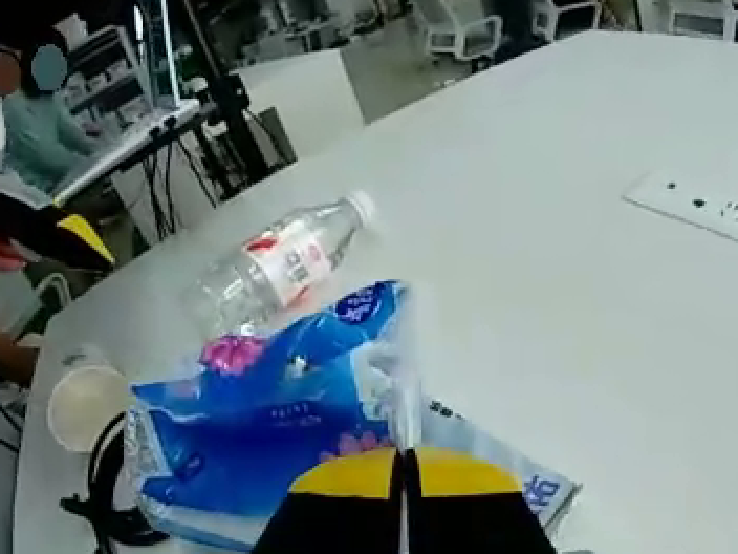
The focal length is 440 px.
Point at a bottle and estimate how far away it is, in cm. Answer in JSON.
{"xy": [279, 265], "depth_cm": 31.8}
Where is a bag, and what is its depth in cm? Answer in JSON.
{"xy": [258, 418], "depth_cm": 13.6}
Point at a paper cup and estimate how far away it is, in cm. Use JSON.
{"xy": [87, 397], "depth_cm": 24.7}
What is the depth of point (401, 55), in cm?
441.2
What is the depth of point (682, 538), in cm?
12.1
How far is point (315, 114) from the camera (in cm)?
196.4
